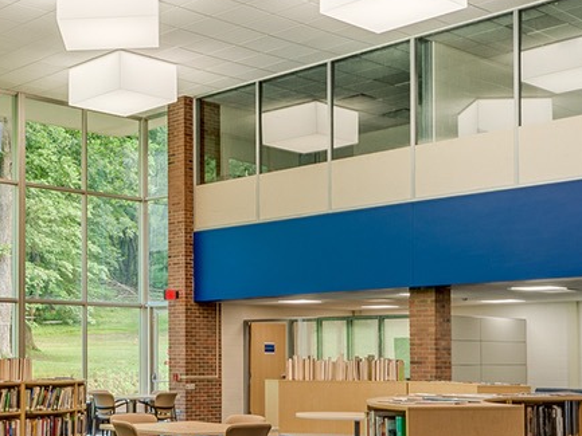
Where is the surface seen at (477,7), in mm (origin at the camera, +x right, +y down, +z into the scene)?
(2064, -2423, 14357)

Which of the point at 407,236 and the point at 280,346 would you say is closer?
the point at 407,236

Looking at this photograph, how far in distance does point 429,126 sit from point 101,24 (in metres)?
5.22

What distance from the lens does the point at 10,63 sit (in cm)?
1570

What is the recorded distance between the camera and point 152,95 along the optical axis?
14.0 meters

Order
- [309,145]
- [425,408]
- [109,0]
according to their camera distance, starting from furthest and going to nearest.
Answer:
[309,145]
[109,0]
[425,408]

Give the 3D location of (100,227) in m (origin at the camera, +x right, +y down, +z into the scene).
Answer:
(-3.05, 0.14, 18.61)

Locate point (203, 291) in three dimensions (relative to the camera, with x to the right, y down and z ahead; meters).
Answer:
(-1.33, 1.12, 17.86)

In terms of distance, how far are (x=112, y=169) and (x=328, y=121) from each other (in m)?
4.25

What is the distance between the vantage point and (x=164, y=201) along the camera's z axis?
19.5 m

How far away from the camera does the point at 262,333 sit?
18645mm

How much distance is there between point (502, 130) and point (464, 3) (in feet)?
9.30

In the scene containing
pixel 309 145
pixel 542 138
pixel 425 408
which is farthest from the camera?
pixel 309 145

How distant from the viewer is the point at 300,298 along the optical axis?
1708cm

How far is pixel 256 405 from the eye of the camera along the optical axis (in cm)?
1854

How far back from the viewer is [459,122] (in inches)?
588

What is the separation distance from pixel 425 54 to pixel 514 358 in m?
5.51

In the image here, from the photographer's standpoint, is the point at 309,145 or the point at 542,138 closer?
the point at 542,138

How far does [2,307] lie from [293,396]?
5.03m

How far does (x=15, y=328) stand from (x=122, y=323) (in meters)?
2.36

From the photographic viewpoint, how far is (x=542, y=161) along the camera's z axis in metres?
14.0

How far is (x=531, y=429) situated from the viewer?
781cm

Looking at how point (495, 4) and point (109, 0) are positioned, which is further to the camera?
point (495, 4)
